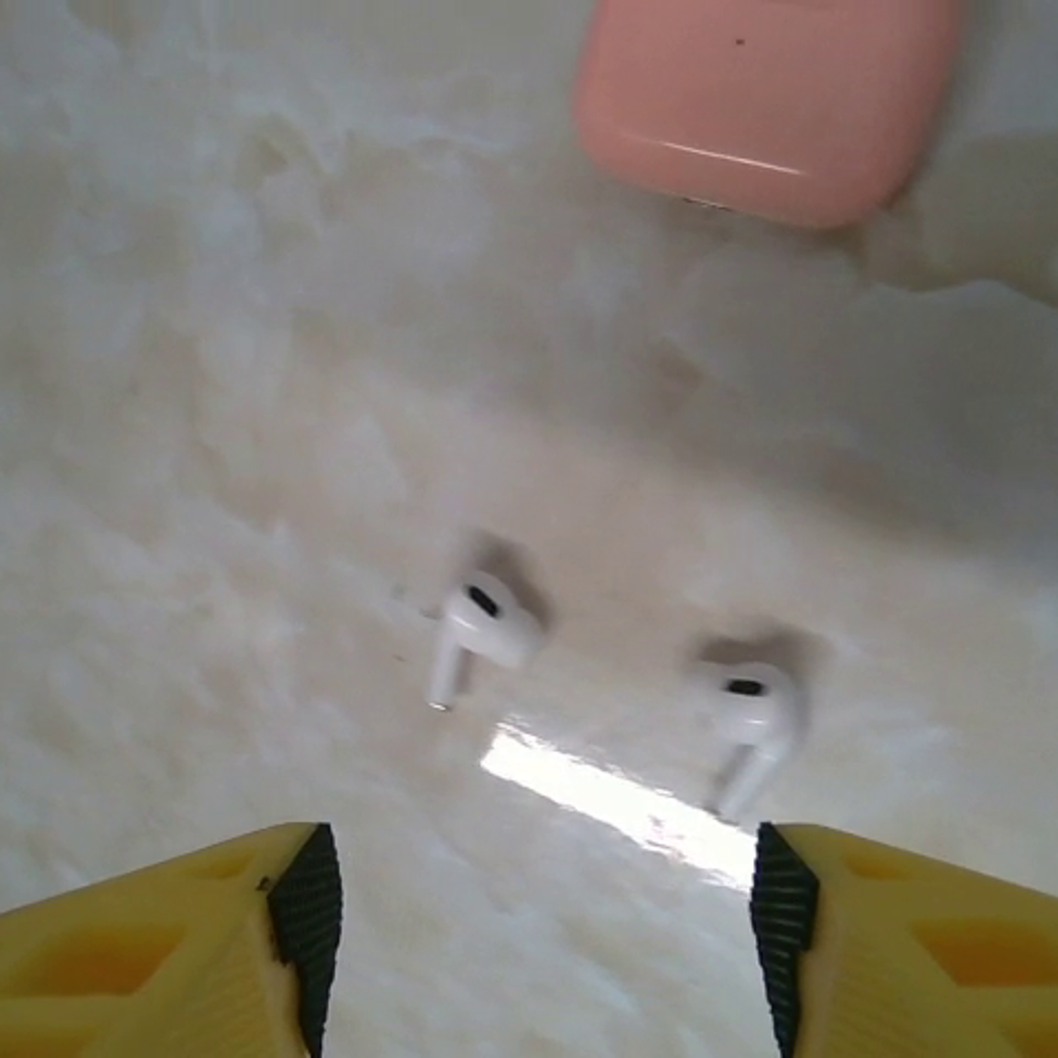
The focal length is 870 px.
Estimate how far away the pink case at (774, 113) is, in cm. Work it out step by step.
True size ≈ 5.8 cm
Endpoints: (576, 113), (933, 113)
Apparent size = 933 - 576 = 357 px
Distance from the camera = focal length · true size / apparent size = 870 · 5.8 / 357 = 14.1 cm
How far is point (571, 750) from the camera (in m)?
0.18
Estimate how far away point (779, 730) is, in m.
0.15
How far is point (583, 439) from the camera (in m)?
0.17
